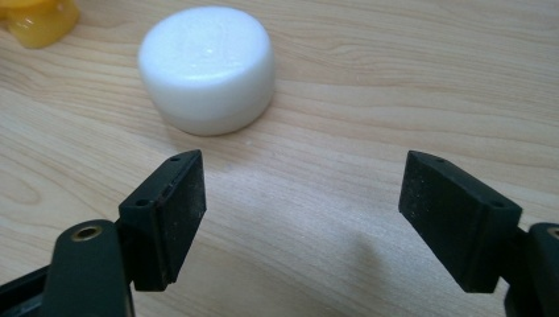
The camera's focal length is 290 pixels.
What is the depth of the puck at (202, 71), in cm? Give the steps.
True size ≈ 6.0 cm
Endpoints: (143, 81), (273, 60)
Apparent size = √((273 - 143)² + (81 - 60)²) = 132 px
Depth = focal length × true size / apparent size = 290 × 6.0 / 132 = 13.2 cm
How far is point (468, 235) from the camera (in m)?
0.066
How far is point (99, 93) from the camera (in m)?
0.167
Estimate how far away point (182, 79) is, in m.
0.121
